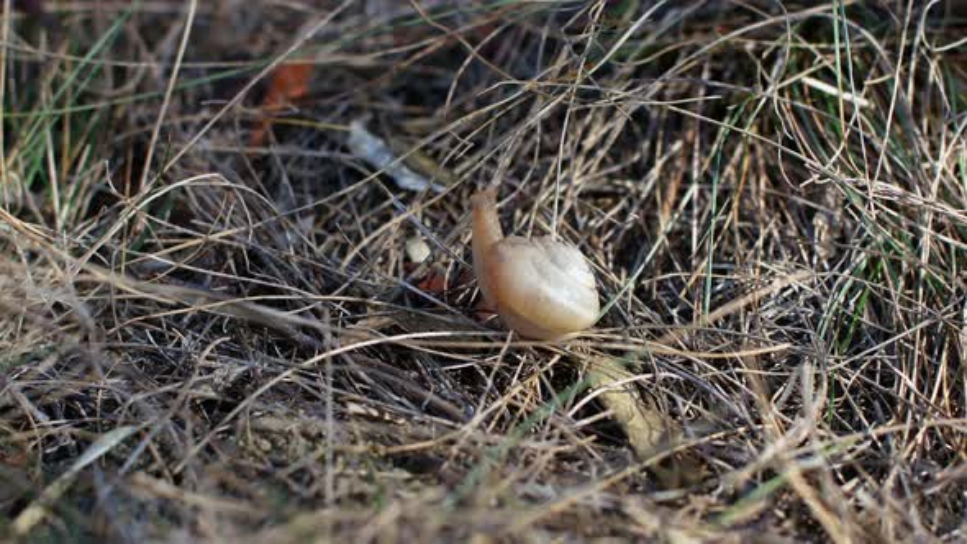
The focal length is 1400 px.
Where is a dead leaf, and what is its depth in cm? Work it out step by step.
Location: (282, 95)
Opposite edges: (249, 145), (304, 63)
Span in the image = √((304 - 249)² + (145 - 63)²) = 99 px
True span ≈ 2.1 cm
Distance = focal length × true span / span in the image = 1400 × 2.1 / 99 = 29.7 cm
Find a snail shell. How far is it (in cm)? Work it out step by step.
Location: (531, 277)
Opposite edges: (472, 204), (585, 328)
Span in the image = √((585 - 472)² + (328 - 204)²) = 168 px
True span ≈ 2.7 cm
Distance = focal length × true span / span in the image = 1400 × 2.7 / 168 = 22.5 cm
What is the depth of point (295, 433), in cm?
22.0
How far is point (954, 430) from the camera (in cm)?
22.6
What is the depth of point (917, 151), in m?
0.264
